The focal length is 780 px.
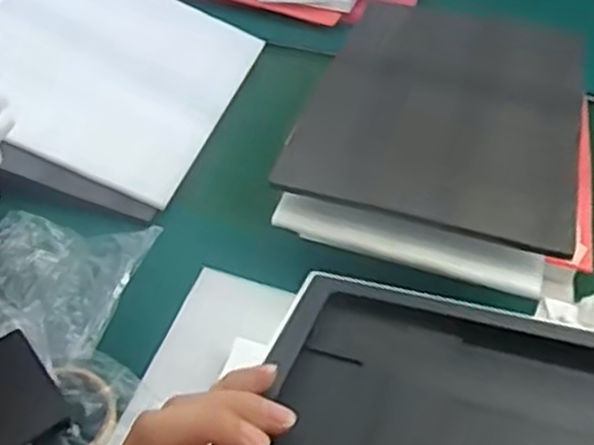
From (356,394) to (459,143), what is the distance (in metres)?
0.400

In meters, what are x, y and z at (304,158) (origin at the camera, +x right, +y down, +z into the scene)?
(0.004, -0.060, 0.725)

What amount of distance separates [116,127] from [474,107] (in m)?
0.371

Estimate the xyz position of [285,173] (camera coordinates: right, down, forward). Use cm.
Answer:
(-1.3, -4.6, 70.8)

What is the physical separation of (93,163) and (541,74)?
457mm

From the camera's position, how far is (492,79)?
802 millimetres

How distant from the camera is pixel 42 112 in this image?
74.6cm

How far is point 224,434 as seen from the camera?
30.6 cm

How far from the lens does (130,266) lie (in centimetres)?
65.9

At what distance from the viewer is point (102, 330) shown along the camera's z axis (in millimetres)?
629

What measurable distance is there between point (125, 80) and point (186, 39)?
0.861ft

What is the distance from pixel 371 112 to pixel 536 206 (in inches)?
7.18

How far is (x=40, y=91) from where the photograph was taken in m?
0.779

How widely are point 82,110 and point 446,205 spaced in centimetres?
39.2

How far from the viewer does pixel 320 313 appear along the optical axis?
398 mm

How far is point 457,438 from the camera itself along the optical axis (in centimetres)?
33.0

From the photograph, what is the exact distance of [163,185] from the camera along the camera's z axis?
2.660 ft

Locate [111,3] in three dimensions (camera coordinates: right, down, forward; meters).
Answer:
(-0.275, -0.325, 1.101)
